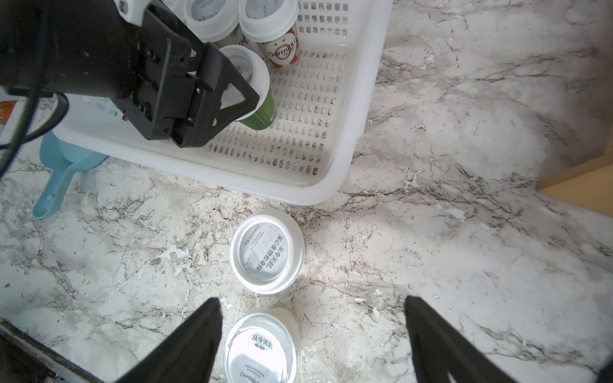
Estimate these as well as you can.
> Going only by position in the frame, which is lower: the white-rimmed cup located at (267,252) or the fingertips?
the fingertips
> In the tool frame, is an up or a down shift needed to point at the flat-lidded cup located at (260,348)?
down
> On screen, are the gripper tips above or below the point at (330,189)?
below
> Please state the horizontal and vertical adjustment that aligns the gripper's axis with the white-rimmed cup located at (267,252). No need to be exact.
left 4 centimetres, then down 5 centimetres
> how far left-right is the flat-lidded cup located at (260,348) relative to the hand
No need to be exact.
left 4 centimetres
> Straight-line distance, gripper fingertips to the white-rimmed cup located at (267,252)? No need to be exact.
around 12 centimetres
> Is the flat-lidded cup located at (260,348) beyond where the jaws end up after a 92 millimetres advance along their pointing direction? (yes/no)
no
